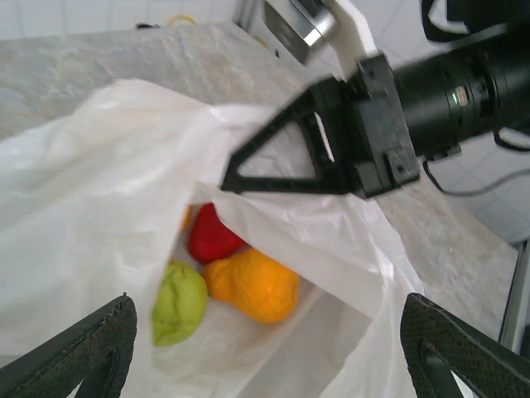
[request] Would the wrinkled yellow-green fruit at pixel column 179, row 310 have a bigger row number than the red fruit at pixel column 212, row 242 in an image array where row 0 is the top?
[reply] yes
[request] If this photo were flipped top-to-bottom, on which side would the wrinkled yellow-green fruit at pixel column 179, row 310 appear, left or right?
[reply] left
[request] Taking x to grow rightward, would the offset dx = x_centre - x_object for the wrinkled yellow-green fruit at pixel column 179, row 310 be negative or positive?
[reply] positive
